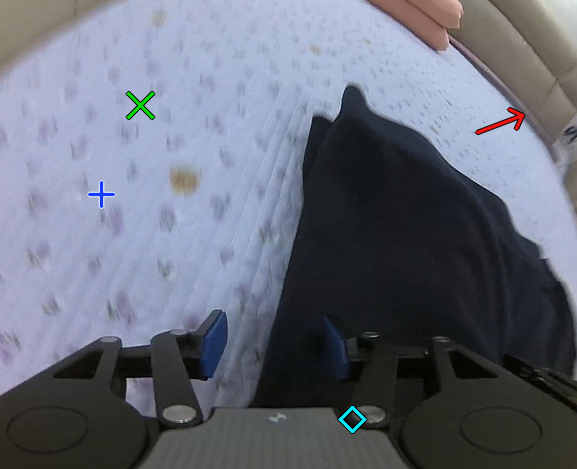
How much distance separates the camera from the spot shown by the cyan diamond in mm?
approximately 60 millimetres
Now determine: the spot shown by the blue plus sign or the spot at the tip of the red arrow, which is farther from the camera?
the spot at the tip of the red arrow
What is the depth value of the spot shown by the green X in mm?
approximately 253 millimetres
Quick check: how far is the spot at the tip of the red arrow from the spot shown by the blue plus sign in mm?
approximately 1997 millimetres
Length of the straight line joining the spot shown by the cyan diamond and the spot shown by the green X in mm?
approximately 285 millimetres
